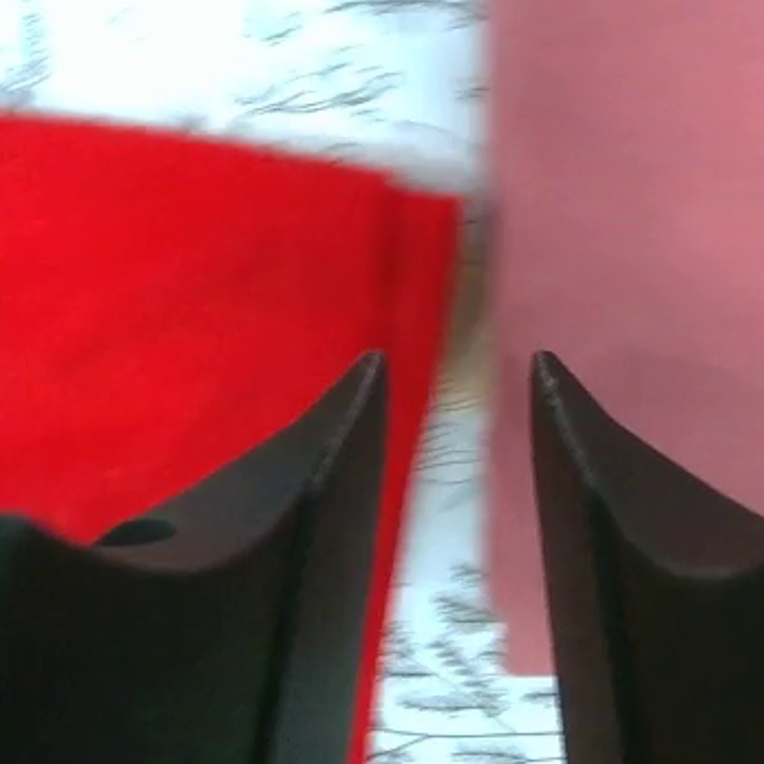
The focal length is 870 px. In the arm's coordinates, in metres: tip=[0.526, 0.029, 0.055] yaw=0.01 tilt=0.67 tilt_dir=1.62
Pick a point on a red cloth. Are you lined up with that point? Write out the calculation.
Red cloth: pixel (45, 321)
Going straight down, the gripper lands at: (464, 312)
Error right in the image ≈ -0.090 m
Error up in the image ≈ -0.002 m
Image right, in the arm's axes = (cos(yaw), sin(yaw)) = (cos(0.01), sin(0.01)) = (1.000, 0.010)
Image up, in the arm's axes = (-sin(yaw), cos(yaw)) = (-0.010, 1.000)
Move = error right × image right + error up × image up = -0.090 × (1.000, 0.010) + (-0.002) × (-0.010, 1.000) = (-0.090, -0.003) m
New position = tip + move = (0.526, 0.029) + (-0.090, -0.003) = (0.436, 0.026) m
Length of the move = √((-0.090)² + (-0.003)²) = 0.090 m
Lined up (within 0.02 m)? 0.090 ≥ 0.02, so no
